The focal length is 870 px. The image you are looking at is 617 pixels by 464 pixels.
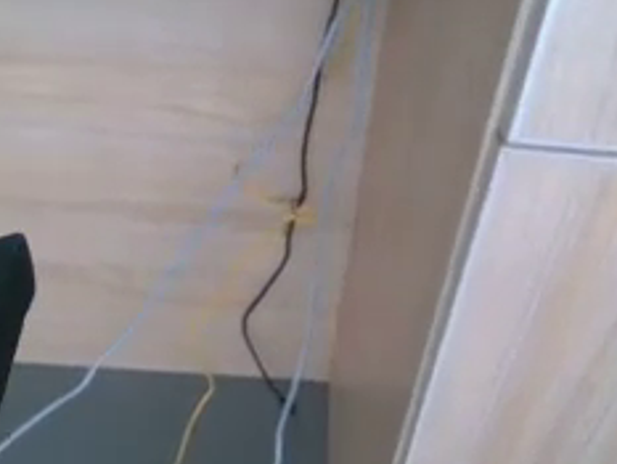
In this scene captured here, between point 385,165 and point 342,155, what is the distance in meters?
0.215

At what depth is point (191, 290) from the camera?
1160 millimetres

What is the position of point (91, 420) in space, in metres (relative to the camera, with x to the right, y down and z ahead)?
(-0.292, 0.258, 1.199)

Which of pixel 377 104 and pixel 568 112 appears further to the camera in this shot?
pixel 377 104

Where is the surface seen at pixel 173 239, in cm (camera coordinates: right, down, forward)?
(-16.4, 1.5, 110.3)

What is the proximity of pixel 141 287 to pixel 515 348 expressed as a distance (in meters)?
0.744

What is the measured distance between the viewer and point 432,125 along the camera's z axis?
1.812ft

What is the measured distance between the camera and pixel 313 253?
3.619ft

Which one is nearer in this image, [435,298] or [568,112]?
[568,112]

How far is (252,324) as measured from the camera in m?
1.192

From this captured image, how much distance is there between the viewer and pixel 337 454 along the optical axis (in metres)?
1.055

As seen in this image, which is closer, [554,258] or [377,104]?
[554,258]

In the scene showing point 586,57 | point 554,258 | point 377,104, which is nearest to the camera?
point 586,57

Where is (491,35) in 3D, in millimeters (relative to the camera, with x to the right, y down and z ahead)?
(84, -88, 422)

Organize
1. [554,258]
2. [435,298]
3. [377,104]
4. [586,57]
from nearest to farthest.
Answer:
1. [586,57]
2. [554,258]
3. [435,298]
4. [377,104]

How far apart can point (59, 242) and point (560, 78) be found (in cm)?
84.5

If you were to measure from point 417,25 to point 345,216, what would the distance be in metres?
0.427

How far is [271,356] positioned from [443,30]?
0.757 metres

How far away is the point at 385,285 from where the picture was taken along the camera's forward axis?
2.392 ft

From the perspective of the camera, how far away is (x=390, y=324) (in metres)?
0.677

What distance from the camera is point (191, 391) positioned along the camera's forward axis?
1236mm

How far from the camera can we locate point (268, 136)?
996mm

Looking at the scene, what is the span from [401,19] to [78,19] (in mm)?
354
